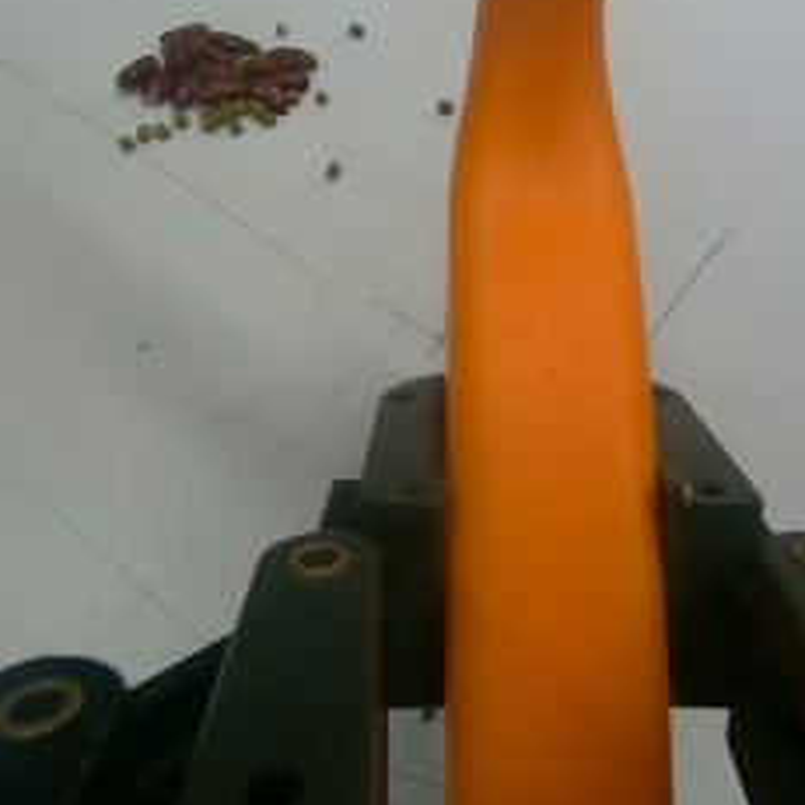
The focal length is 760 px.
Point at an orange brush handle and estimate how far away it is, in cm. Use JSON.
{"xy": [558, 666], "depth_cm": 7.5}
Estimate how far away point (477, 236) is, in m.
0.094
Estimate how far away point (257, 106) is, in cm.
24.2
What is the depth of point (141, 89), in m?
0.245
